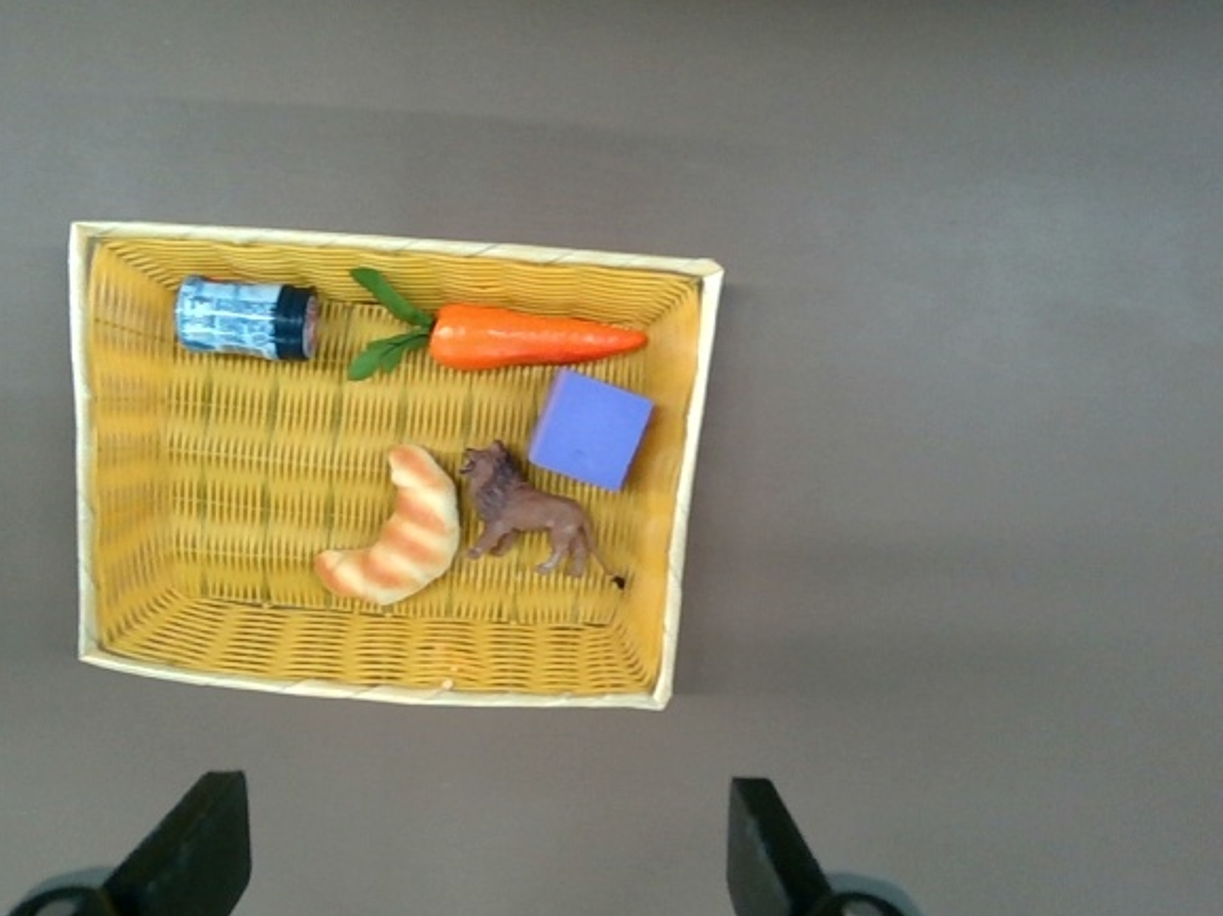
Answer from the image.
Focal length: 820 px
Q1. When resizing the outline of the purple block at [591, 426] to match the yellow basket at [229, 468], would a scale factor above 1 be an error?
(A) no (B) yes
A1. A

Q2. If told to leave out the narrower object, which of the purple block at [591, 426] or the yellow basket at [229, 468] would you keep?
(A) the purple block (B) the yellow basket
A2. B

